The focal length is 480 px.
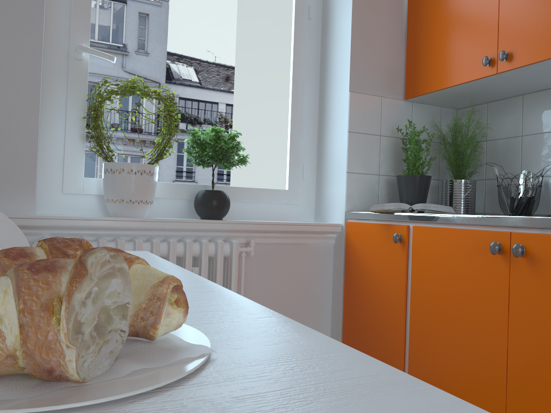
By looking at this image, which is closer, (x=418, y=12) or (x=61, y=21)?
(x=61, y=21)

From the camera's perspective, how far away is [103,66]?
1.98m

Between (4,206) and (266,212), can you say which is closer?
(4,206)

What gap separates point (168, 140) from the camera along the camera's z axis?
196 cm

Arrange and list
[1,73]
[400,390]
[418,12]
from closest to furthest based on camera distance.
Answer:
[400,390] → [1,73] → [418,12]

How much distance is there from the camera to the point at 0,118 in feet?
5.51

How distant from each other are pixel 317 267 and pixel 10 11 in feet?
5.25

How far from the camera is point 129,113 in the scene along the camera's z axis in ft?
6.65

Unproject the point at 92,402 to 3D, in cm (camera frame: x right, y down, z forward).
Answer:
(-7, 8, 18)

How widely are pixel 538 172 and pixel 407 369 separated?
1.02 metres

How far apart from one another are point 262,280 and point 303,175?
591mm

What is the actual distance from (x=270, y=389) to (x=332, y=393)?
28 millimetres

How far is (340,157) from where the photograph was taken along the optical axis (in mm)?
2230

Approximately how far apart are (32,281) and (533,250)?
1.43 metres

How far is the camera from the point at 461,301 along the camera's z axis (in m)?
1.55

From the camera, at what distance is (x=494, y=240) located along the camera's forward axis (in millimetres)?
1451

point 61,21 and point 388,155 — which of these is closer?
point 61,21

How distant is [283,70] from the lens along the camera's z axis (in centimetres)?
233

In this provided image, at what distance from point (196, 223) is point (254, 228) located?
0.26 m

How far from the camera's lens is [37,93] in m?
1.73

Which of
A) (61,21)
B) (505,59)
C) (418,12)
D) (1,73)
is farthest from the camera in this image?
(418,12)

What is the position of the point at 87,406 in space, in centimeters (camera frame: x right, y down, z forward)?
(-7, 8, 19)

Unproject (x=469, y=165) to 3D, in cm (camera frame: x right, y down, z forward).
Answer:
(97, -17, 223)
